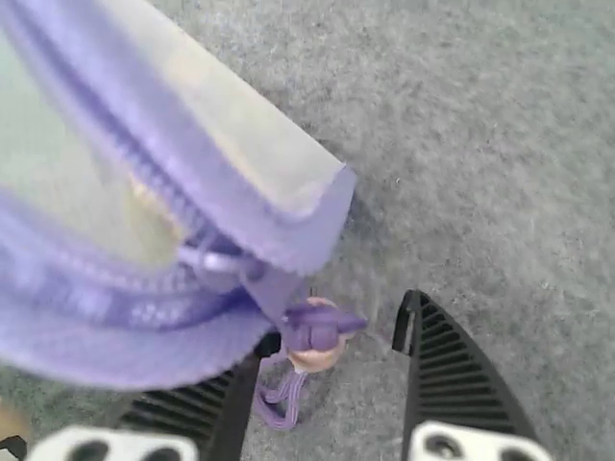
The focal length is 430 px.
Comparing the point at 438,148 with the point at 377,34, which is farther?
the point at 377,34

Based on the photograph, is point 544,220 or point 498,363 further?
point 544,220

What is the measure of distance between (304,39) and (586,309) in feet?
0.73

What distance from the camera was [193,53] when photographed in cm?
27.4

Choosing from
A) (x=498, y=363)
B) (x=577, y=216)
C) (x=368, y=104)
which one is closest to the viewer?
(x=498, y=363)

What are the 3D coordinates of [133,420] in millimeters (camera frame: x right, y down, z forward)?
(-33, 33, 77)

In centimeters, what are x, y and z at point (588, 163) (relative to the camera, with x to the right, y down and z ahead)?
(14.9, -3.7, 24.0)

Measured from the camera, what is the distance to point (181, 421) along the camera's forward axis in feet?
0.26

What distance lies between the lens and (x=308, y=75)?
26.7 cm

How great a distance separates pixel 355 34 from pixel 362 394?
214 mm

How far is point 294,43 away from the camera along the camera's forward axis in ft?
0.90

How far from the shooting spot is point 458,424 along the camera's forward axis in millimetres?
79

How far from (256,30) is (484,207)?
180mm

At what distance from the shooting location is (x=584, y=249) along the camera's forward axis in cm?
22.5

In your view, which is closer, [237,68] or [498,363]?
[498,363]

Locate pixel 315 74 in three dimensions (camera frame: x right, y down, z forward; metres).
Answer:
(-0.001, -0.097, 0.267)

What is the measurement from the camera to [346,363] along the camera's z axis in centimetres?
21.2

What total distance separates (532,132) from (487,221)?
0.06m

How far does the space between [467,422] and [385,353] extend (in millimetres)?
136

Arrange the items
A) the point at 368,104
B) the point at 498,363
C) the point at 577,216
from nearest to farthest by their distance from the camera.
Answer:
the point at 498,363, the point at 577,216, the point at 368,104

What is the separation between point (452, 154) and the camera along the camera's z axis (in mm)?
245

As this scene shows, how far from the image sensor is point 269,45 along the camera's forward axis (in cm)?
27.6

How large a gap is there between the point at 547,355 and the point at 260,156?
0.592ft
